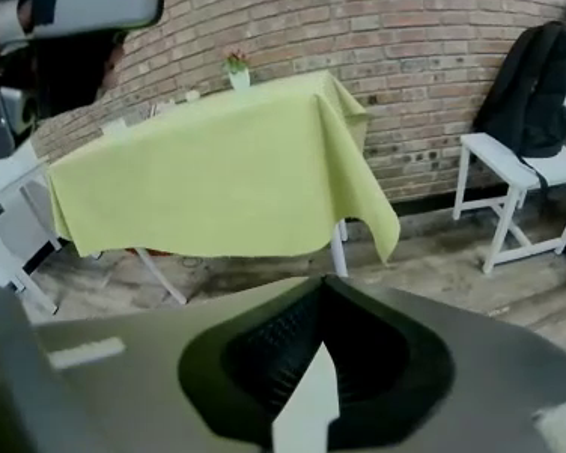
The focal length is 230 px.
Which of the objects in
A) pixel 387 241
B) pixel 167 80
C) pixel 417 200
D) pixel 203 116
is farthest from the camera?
pixel 417 200

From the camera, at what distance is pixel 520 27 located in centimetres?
36.8

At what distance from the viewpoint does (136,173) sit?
0.434 meters

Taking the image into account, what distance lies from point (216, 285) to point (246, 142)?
888 millimetres

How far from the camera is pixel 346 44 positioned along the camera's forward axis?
2.085 ft

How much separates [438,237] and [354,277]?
43.6 centimetres

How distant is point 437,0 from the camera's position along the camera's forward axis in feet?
1.421

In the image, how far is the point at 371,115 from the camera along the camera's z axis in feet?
2.615

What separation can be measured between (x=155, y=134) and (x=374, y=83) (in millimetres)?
775

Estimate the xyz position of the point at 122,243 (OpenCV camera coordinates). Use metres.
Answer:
(-0.445, 0.064, 0.605)

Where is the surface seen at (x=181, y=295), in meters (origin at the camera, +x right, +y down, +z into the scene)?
(-0.445, 0.312, 1.010)

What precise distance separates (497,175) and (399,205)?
0.565 metres

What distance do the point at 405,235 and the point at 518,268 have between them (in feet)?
1.676

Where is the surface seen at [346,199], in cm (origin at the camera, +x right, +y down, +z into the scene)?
(11.3, -4.6, 39.2)

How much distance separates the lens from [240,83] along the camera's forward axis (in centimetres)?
70.9

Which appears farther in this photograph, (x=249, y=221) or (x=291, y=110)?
(x=249, y=221)

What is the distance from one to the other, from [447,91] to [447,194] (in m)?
0.525

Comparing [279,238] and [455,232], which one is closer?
[279,238]

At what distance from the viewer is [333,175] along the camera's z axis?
364 mm

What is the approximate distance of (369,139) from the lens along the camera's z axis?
86.6 cm

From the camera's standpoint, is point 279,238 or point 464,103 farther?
point 464,103

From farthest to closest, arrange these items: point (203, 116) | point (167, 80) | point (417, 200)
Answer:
point (417, 200) > point (167, 80) > point (203, 116)

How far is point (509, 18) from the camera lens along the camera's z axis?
365 mm
